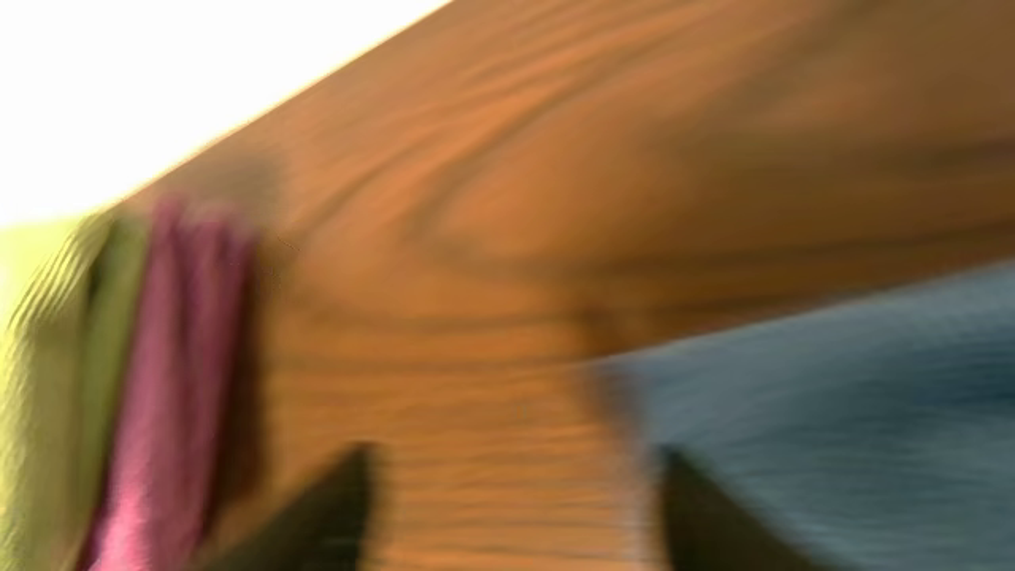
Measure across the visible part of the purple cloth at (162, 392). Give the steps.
True size ≈ 3.7 cm
Endpoints: (124, 385), (221, 404)
Size in the image = √((221 - 124)² + (404 - 385)²) = 99 px
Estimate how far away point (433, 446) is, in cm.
17.0
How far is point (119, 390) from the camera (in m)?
0.182
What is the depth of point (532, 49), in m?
0.185
